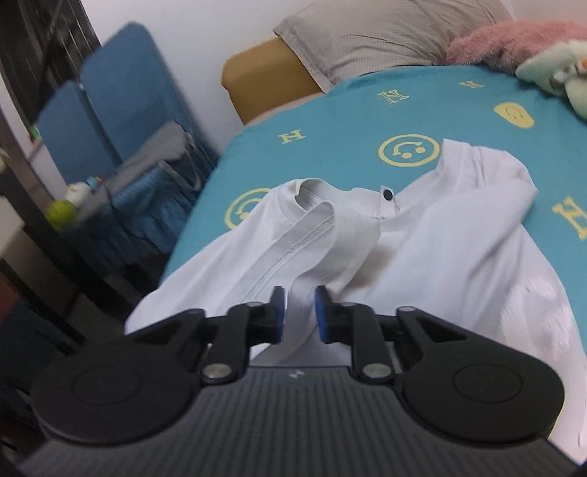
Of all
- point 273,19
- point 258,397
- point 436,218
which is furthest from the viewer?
point 273,19

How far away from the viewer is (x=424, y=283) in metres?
0.135

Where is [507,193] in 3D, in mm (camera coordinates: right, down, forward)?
(150, -24, 152)

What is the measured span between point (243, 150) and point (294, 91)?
0.294m

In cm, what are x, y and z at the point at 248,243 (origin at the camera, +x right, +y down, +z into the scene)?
(-4.2, 1.3, 23.0)

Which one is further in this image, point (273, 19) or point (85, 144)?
point (85, 144)

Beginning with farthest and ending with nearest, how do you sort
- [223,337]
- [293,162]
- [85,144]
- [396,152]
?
1. [85,144]
2. [293,162]
3. [396,152]
4. [223,337]

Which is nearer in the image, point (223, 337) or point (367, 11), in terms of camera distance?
point (223, 337)

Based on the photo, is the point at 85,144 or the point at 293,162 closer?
the point at 293,162

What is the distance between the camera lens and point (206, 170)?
85.3 cm

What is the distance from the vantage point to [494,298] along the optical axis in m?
0.116

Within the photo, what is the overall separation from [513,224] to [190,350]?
0.625ft

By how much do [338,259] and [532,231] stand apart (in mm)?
167

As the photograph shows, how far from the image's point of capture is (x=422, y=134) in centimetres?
31.3

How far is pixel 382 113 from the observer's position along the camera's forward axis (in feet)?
1.289

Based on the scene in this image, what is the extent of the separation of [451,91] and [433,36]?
0.252 meters

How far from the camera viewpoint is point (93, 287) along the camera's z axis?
0.481 metres

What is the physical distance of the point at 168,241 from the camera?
2.354 feet

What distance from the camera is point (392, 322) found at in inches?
3.22

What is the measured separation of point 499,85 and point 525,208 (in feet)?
1.302

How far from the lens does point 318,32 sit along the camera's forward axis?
543 mm

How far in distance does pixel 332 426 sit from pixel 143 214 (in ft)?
2.456

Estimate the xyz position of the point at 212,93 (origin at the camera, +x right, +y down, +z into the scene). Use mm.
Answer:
(-298, -469, 837)
